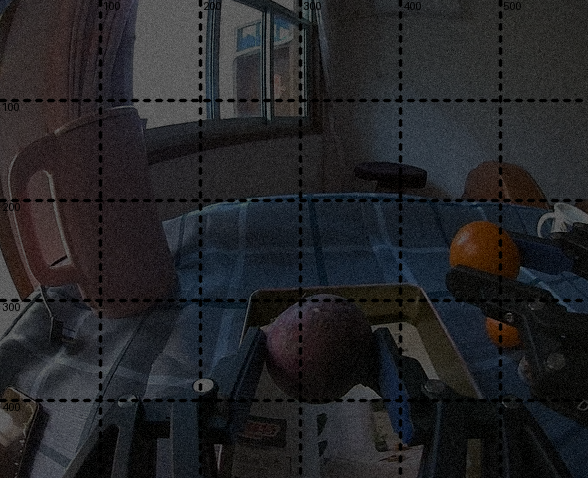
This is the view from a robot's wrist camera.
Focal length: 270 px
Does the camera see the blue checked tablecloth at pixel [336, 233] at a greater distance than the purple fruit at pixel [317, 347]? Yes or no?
Yes

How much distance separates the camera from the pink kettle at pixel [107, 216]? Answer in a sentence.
The pink kettle at pixel [107, 216] lies at roughly 9.2 inches from the camera.

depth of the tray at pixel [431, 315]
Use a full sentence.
The distance between the camera and the tray at pixel [431, 315] comes out to 7.3 inches.

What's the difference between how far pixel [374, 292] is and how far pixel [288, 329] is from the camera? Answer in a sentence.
The depth of pixel [374, 292] exceeds that of pixel [288, 329] by 4.8 inches.

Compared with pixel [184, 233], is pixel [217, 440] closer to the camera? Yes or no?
Yes

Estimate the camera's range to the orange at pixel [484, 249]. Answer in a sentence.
From the viewpoint of this photo, the orange at pixel [484, 249] is 3.9 inches away.

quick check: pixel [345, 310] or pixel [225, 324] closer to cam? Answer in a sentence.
Between pixel [225, 324] and pixel [345, 310], the nearer to the camera turns out to be pixel [345, 310].

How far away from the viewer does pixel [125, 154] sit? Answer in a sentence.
From where the picture was taken, pixel [125, 154] is about 9.3 inches away.

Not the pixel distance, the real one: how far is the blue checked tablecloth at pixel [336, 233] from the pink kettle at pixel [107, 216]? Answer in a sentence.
The Euclidean distance from the blue checked tablecloth at pixel [336, 233] to the pink kettle at pixel [107, 216] measures 11.5 inches.

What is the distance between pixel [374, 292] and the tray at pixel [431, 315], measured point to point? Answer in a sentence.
Measured point to point, pixel [374, 292] and the tray at pixel [431, 315] are 2.1 inches apart.

